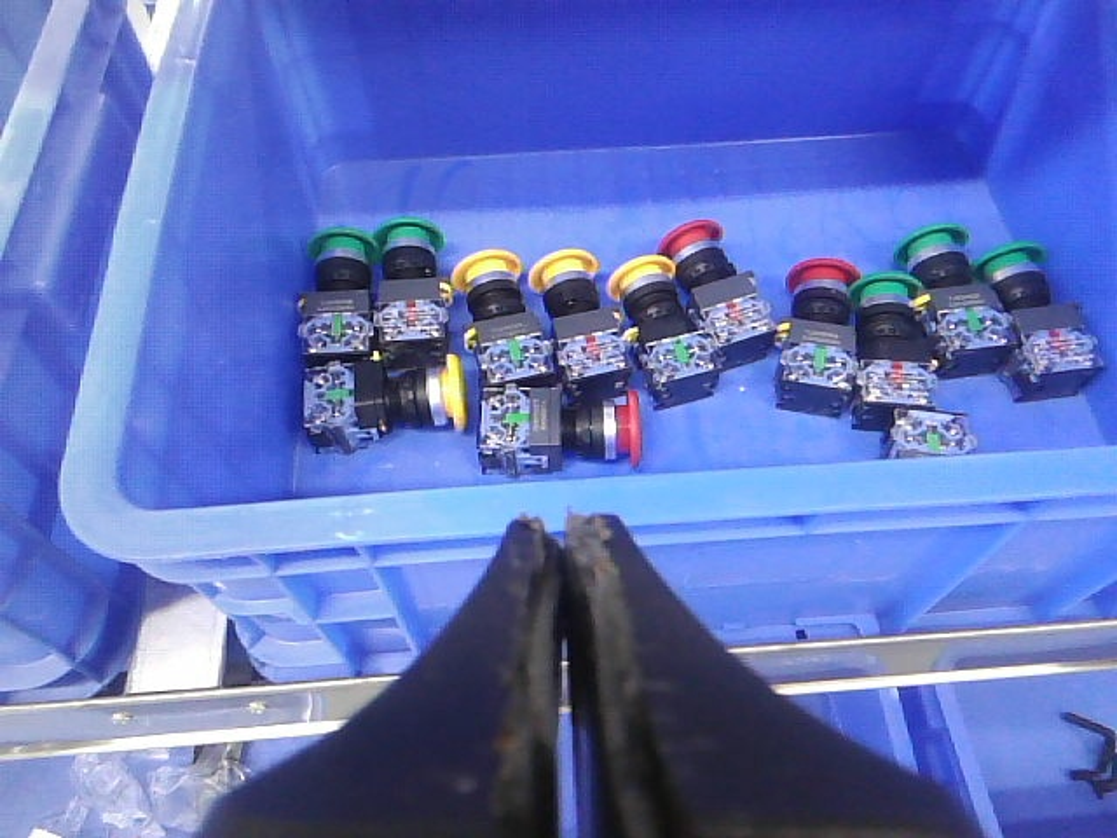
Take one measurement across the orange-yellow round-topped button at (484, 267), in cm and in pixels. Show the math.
Real size ≈ 3.7 cm
Opposite edges: (450, 277), (519, 259)
Size in pixels = √((519 - 450)² + (277 - 259)²) = 71 px
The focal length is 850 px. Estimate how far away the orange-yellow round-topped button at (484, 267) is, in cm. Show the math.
Distance from the camera = focal length · real size / size in pixels = 850 · 3.7 / 71 = 44.3 cm
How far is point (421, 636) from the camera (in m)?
0.324
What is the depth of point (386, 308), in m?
0.431
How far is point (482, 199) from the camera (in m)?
0.511
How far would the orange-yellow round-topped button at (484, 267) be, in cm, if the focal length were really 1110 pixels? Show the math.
Distance from the camera = focal length · real size / size in pixels = 1110 · 3.7 / 71 = 57.8 cm
